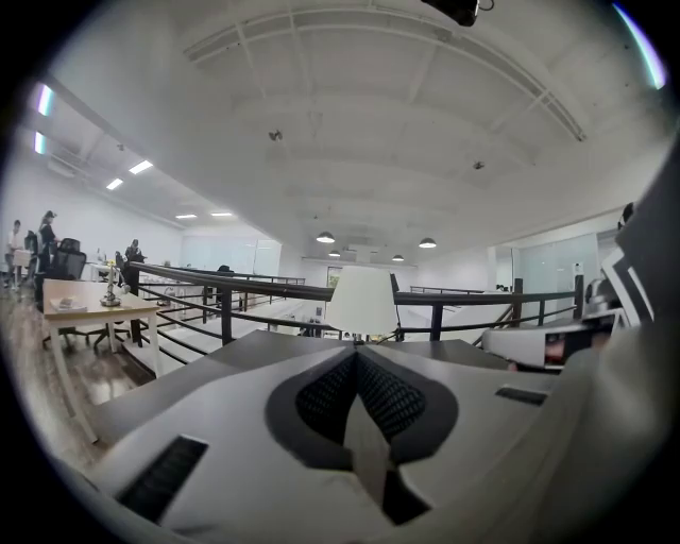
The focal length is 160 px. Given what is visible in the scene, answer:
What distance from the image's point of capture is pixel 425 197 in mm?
3607

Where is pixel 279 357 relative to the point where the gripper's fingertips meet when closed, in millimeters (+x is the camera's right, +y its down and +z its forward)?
(-260, 288, 449)

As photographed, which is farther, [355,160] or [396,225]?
[396,225]

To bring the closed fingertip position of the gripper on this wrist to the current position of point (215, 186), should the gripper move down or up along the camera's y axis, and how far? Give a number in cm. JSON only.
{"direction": "up", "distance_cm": 129.1}

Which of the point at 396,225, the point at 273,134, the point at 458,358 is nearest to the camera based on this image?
the point at 458,358

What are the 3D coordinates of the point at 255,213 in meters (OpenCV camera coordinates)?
(-1.793, -1.166, 2.899)

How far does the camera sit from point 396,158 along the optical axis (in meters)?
2.634

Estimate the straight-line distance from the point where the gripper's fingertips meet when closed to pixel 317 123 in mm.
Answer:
3063

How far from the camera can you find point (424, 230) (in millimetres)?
5048

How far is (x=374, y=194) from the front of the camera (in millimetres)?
3809

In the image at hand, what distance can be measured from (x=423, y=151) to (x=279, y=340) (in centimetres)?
343.9

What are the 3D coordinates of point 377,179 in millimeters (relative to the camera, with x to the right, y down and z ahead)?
(746, -2053, 3265)

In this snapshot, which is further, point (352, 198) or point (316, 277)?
point (316, 277)

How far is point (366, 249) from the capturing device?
578.0cm

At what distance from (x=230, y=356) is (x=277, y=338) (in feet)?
0.942

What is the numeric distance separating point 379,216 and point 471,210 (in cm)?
266.9

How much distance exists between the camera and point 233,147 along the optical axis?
179.7cm

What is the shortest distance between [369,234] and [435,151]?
3.503 metres

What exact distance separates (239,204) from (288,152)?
4.452 ft

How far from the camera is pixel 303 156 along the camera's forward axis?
270.0 centimetres

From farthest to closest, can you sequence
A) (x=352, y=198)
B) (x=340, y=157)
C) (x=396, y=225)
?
(x=396, y=225) → (x=352, y=198) → (x=340, y=157)

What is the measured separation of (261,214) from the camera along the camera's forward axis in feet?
10.145

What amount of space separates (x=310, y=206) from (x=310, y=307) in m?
3.635

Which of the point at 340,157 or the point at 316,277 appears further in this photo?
the point at 316,277

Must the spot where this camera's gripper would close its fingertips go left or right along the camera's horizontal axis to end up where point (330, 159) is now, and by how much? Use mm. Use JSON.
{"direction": "left", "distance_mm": 272}

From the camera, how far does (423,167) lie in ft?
8.898

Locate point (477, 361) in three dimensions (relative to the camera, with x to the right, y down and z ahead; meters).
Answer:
(0.579, 0.398, 0.521)
